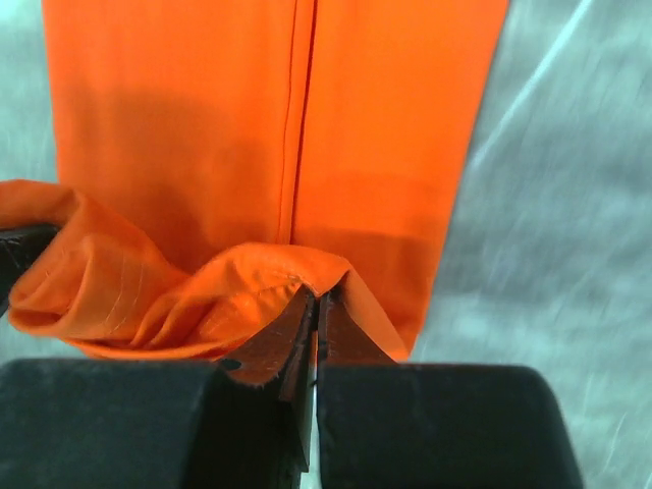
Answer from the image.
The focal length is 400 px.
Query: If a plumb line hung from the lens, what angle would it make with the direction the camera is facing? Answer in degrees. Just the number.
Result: 21
